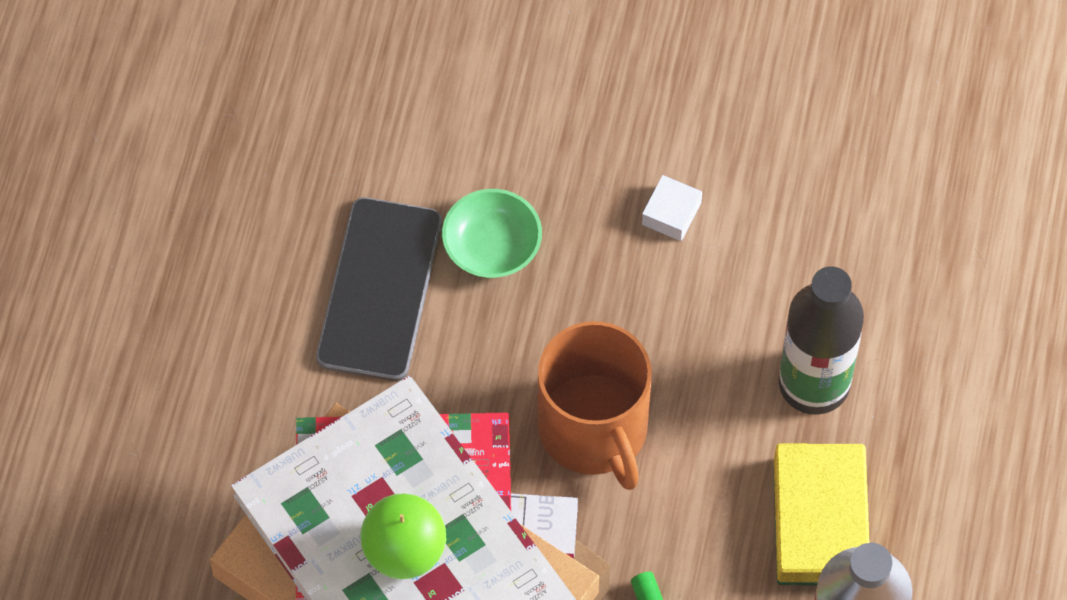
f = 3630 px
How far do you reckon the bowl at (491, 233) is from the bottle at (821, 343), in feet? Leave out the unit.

1.0

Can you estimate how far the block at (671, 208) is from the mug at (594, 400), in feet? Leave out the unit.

0.6

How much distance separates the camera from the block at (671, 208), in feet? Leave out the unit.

9.5

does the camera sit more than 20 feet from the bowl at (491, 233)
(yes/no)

no

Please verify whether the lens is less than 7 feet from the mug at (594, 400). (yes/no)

no

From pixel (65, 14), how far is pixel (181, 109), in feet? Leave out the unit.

0.4

